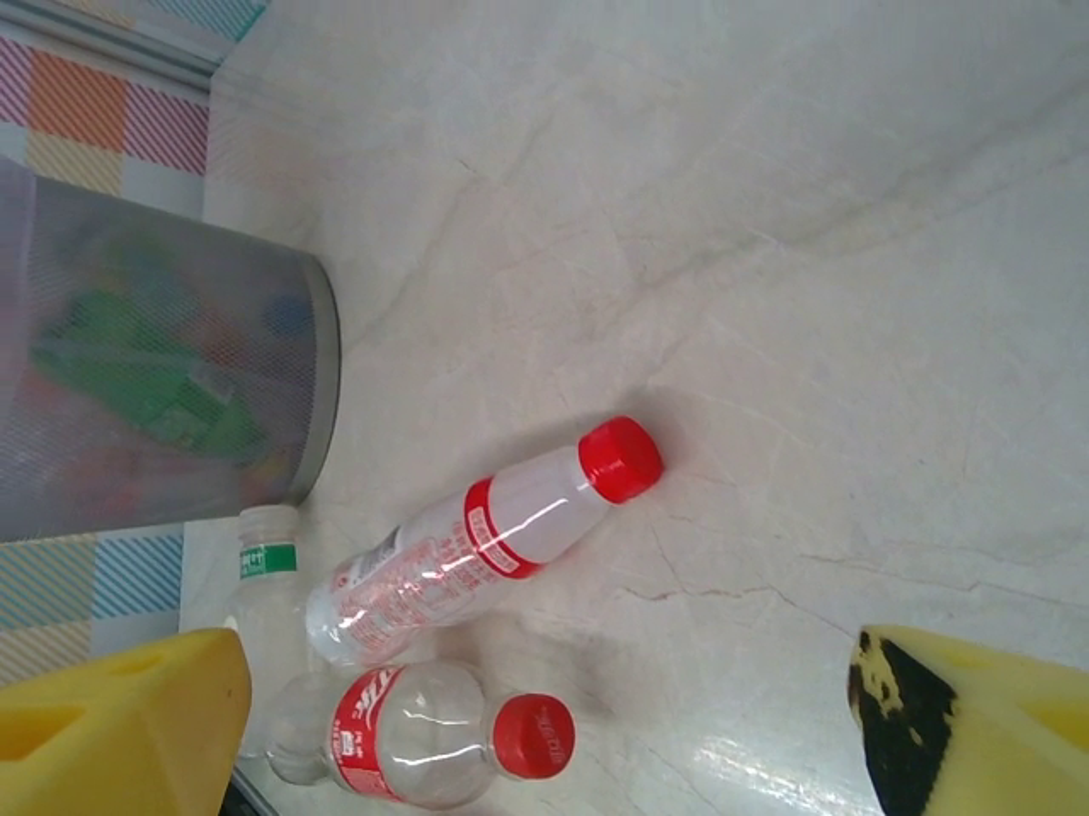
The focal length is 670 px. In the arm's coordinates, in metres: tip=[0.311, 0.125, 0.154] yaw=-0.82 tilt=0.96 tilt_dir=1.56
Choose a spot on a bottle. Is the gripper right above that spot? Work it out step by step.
Bottle: at (448, 565)
Where the gripper would land: (910, 576)
Offset right in the picture ≈ -0.164 m
Offset up in the picture ≈ -0.001 m
Picture right, in the arm's axes = (cos(yaw), sin(yaw)) = (cos(-0.82), sin(-0.82)) = (0.682, -0.731)
Picture up, in the arm's axes = (-sin(yaw), cos(yaw)) = (0.731, 0.682)
Move = offset right × picture right + offset up × picture up = -0.164 × (0.682, -0.731) + (-0.001) × (0.731, 0.682) = (-0.113, 0.119) m
New position = tip + move = (0.311, 0.125) + (-0.113, 0.119) = (0.198, 0.244) m
Distance to move = √((-0.113)² + 0.119²) = 0.164 m
Lined up (within 0.02 m)? 0.164 ≥ 0.02, so no
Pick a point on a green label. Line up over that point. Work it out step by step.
Green label: at (266, 560)
Where the gripper would land: (910, 576)
Offset right in the picture ≈ -0.399 m
Offset up in the picture ≈ -0.011 m, after correcting for the viewing angle (in raw pixels, the point is above the landing spot)
Picture right, in the arm's axes = (cos(yaw), sin(yaw)) = (cos(-0.82), sin(-0.82)) = (0.682, -0.731)
Picture up, in the arm's axes = (-sin(yaw), cos(yaw)) = (0.731, 0.682)
Move = offset right × picture right + offset up × picture up = -0.399 × (0.682, -0.731) + (-0.011) × (0.731, 0.682) = (-0.280, 0.284) m
New position = tip + move = (0.311, 0.125) + (-0.280, 0.284) = (0.031, 0.409) m
Distance to move = √((-0.280)² + 0.284²) = 0.399 m
Already lined up (within 0.02 m)? 0.399 ≥ 0.02, so no
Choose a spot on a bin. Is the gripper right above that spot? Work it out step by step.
Bin: at (172, 347)
Where the gripper would land: (910, 576)
Offset right in the picture ≈ -0.363 m
Offset up in the picture ≈ 0.120 m
Picture right, in the arm's axes = (cos(yaw), sin(yaw)) = (cos(-0.82), sin(-0.82)) = (0.682, -0.731)
Picture up, in the arm's axes = (-sin(yaw), cos(yaw)) = (0.731, 0.682)
Move = offset right × picture right + offset up × picture up = -0.363 × (0.682, -0.731) + 0.120 × (0.731, 0.682) = (-0.160, 0.347) m
New position = tip + move = (0.311, 0.125) + (-0.160, 0.347) = (0.151, 0.472) m
Distance to move = √((-0.160)² + 0.347²) = 0.382 m
Lined up (within 0.02 m)? 0.382 ≥ 0.02, so no
